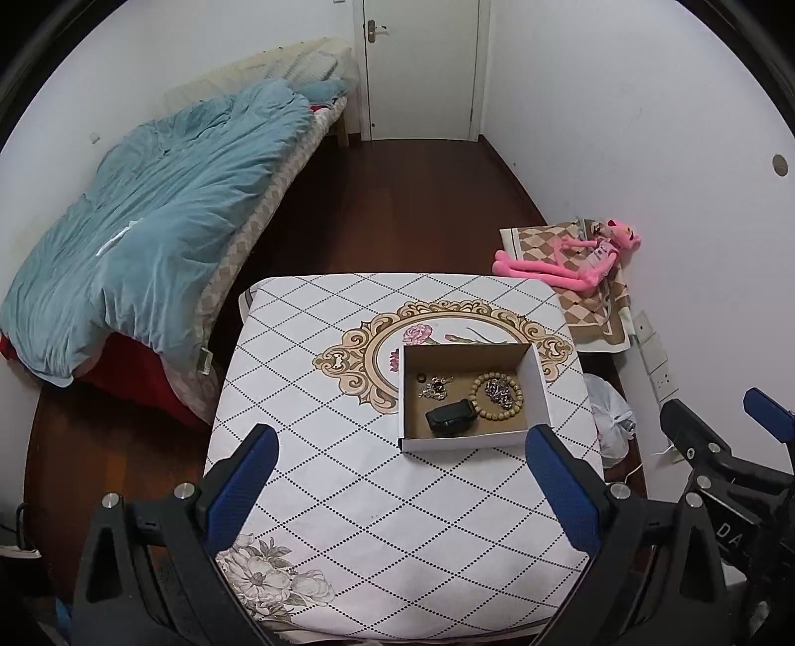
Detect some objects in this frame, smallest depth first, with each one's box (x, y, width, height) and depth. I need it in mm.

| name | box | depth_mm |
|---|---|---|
| beaded bracelet | [469, 372, 55, 49] | 410 |
| silver chain | [484, 378, 31, 32] | 412 |
| white cardboard box | [398, 344, 153, 108] | 413 |
| white plastic bag | [584, 373, 52, 95] | 634 |
| pink panther plush toy | [492, 219, 149, 74] | 704 |

